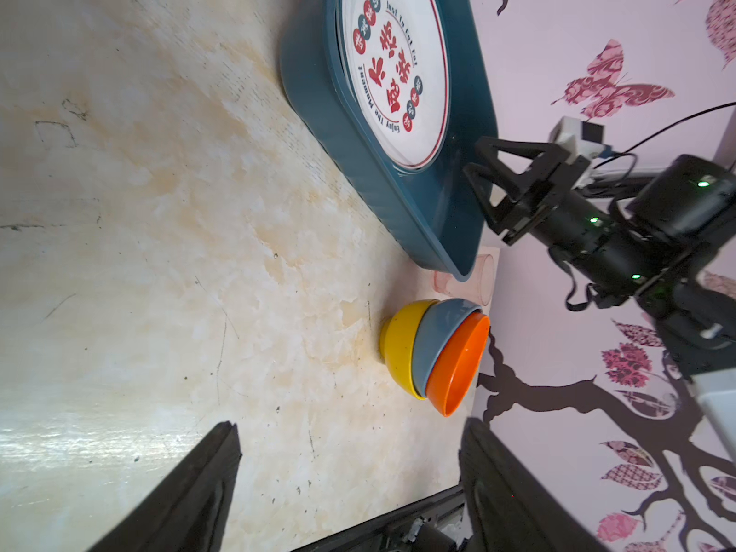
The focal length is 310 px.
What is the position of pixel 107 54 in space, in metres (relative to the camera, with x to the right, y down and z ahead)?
(-0.136, -0.108, 0.145)

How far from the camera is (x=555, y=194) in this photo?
302mm

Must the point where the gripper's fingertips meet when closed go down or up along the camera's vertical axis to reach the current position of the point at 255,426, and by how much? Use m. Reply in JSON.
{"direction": "down", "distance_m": 0.067}

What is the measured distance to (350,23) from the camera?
0.245 meters

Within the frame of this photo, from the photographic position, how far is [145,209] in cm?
16.8

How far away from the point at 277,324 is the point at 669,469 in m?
0.796

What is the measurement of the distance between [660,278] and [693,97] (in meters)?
0.549

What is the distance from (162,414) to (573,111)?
85.3 centimetres

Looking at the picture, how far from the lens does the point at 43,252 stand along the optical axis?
0.135 meters

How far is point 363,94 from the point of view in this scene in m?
0.273

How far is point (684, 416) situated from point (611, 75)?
24.38 inches

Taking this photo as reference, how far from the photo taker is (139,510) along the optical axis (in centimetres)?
5.9

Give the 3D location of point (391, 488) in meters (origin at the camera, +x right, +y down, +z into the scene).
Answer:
(0.031, 0.287, 0.461)

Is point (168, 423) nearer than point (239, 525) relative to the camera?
Yes

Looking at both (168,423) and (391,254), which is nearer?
(168,423)

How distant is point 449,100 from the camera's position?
371 mm

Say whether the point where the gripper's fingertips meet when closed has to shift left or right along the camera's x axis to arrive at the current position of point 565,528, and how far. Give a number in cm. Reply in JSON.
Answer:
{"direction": "right", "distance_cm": 4.4}

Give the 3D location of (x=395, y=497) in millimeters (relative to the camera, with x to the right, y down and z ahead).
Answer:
(39, 307, 474)

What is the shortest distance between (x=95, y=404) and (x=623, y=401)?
0.876 metres

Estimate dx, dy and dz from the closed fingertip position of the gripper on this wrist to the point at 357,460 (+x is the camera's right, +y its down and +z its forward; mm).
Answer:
(-6, 160, 284)

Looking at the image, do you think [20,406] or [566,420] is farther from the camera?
[566,420]

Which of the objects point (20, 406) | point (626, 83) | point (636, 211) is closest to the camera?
point (20, 406)

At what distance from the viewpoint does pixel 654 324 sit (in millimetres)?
301

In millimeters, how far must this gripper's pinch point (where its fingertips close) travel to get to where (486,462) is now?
40

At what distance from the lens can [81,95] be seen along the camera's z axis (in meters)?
0.139

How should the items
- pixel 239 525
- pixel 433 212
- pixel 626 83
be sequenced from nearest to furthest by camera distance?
pixel 239 525 < pixel 433 212 < pixel 626 83

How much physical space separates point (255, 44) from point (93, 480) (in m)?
0.277
